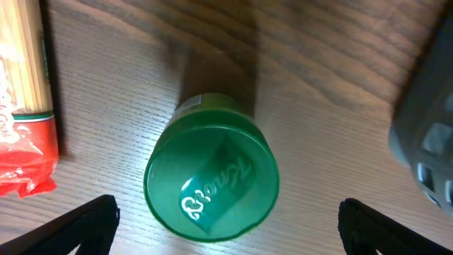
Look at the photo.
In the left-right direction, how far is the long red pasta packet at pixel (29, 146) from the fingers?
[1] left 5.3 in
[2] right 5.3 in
1
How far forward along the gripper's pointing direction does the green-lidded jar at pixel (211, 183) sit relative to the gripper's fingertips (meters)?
0.016 m.
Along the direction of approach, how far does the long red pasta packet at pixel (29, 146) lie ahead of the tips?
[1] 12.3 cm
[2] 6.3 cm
2
